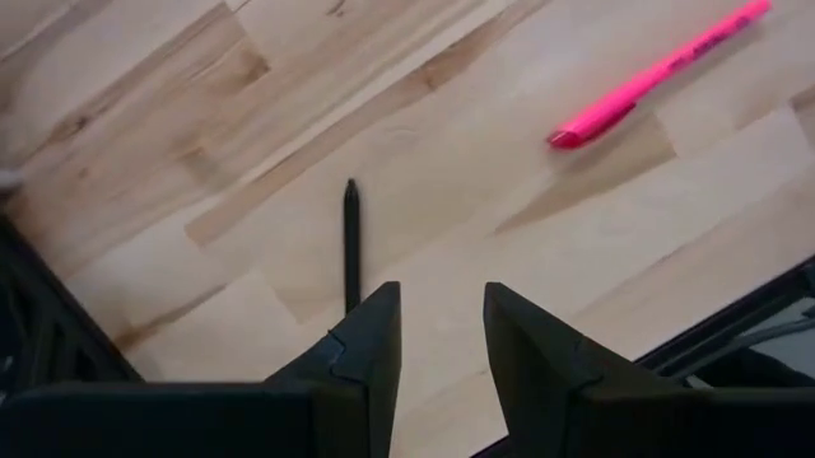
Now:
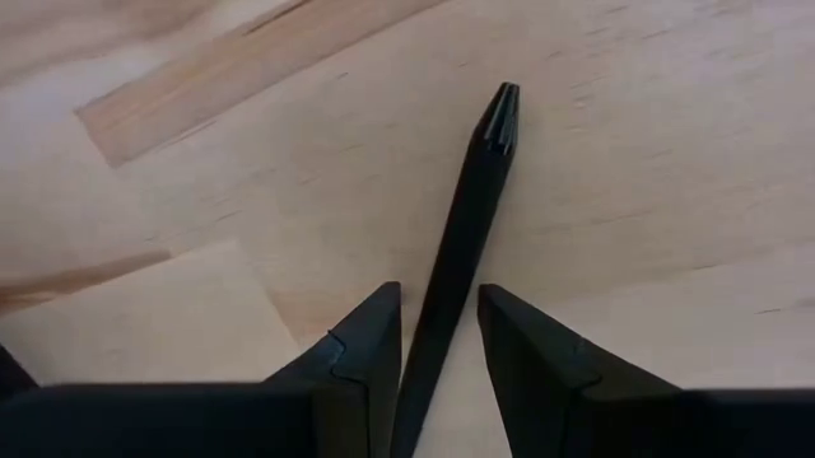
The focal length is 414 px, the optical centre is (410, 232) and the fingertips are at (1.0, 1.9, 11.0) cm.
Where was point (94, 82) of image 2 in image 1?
[193, 213]
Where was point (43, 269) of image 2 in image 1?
[161, 310]
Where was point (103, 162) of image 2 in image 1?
[196, 246]
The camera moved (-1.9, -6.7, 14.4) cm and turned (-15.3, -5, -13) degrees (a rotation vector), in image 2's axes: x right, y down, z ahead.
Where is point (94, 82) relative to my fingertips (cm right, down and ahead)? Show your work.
In image 1: (193, 213)
Lens distortion: small
Corrected for the turn = (193, 213) rotated by (15.3, 5, 13) degrees = (247, 55)
Shift in x = 247 − 94 = 153 px
Pixels from centre = 247 − 410 = -163 px
Depth = (focal length × move right − pixels from centre × move ahead) / shift = (414 × (-1.9) − (-163) × 14.4) / 153 = (-786.6 − (-2347.2)) / 153 = 1560.6 / 153 = 10.2 cm
Right of the camera ≈ -7.9 cm
Down from the camera ≈ -3.8 cm
From the fingertips = (right, down, depth) − fingertips = (-7.9, -3.8, 10.2) − (1.0, 1.9, 11.0) = (-8.9, -5.7, -0.8) cm
Between the fingers? no
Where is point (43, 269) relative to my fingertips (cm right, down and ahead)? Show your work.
In image 1: (161, 310)
Lens distortion: small
Corrected for the turn = (161, 310) rotated by (15.3, 5, 13) degrees = (209, 147)
Shift in x = 209 − 43 = 166 px
Pixels from centre = 209 − 410 = -201 px
Depth = (focal length × move right − pixels from centre × move ahead) / shift = (414 × (-1.9) − (-201) × 14.4) / 166 = (-786.6 − (-2894.4)) / 166 = 2107.8 / 166 = 12.7 cm
Right of the camera = (x − centre x) × depth / focal length = (43 − 410) × 12.7 / 414 = -11.3 cm
Down from the camera = (y − centre y) × depth / focal length = (269 − 232) × 12.7 / 414 = 1.1 cm
From the fingertips = (right, down, depth) − fingertips = (-11.3, 1.1, 12.7) − (1.0, 1.9, 11.0) = (-12.3, -0.8, 1.7) cm
Between the fingers? no
